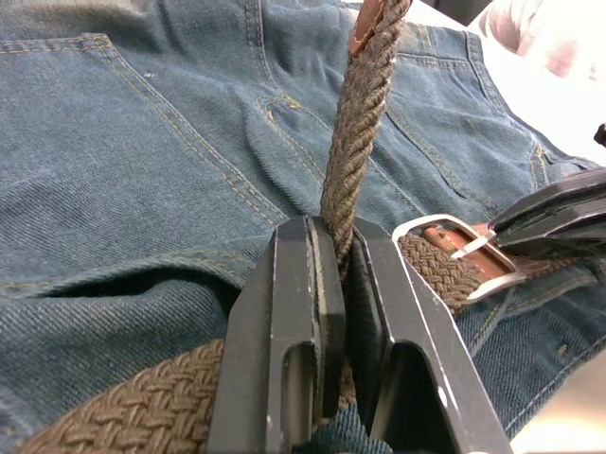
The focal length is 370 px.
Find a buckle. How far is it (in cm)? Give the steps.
Location: (499, 273)
Endpoints: (414, 219), (507, 287)
Size in the image = sqrt((507 - 414)^2 + (287 - 219)^2) = 115 px
True size: about 4.6 cm
Distance from the camera = focal length * true size / size in the image = 370 * 4.6 / 115 = 14.8 cm
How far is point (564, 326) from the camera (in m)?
0.163
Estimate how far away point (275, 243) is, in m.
0.073
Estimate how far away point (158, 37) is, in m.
0.232
